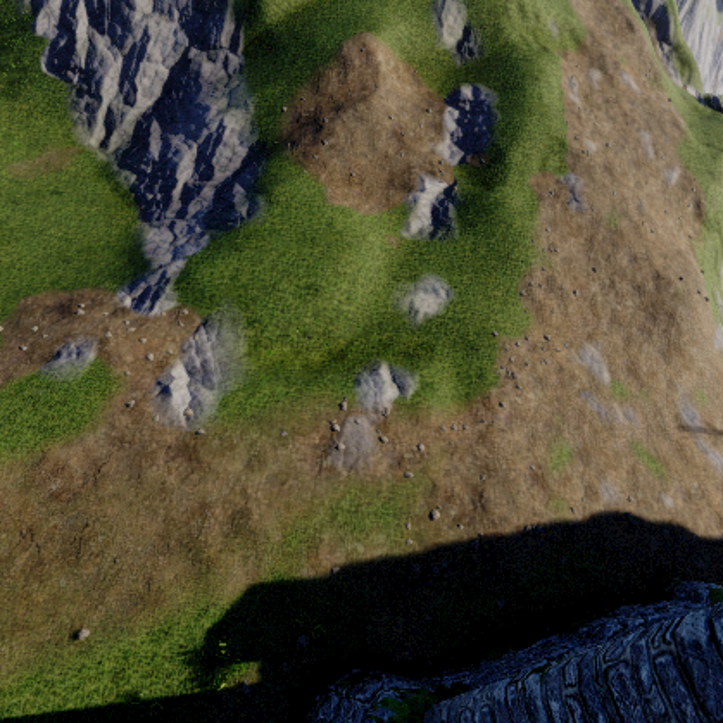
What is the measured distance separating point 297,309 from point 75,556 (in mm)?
10791

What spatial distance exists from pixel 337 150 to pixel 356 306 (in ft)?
29.4

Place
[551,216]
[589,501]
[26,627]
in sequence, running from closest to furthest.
[26,627] → [589,501] → [551,216]

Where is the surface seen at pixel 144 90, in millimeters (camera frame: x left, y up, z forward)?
(11557, 14656, 30049)

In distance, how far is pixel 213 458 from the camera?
18.6 metres

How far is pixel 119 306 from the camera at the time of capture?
22471 mm

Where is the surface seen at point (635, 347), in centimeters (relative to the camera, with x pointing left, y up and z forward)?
(-1296, 65, 2470)

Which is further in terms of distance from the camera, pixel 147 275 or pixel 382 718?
pixel 147 275

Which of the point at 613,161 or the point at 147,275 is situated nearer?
the point at 147,275

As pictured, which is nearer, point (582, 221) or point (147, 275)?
point (147, 275)

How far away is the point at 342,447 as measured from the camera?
19.2 metres

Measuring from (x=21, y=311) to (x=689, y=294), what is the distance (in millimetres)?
29555

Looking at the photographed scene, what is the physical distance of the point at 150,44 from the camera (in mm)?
29782

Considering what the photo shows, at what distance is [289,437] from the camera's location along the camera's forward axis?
63.3ft

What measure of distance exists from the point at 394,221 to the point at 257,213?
248 inches

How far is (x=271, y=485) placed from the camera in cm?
1831

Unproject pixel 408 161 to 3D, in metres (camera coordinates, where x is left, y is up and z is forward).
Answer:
(-2.46, 10.43, 27.71)

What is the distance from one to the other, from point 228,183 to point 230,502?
1584cm

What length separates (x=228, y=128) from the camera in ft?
92.8

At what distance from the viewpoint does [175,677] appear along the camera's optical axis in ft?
50.9

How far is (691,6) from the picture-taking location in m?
68.7

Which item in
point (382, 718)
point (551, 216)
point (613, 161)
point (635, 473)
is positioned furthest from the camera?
point (613, 161)

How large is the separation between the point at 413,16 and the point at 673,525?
29077 mm
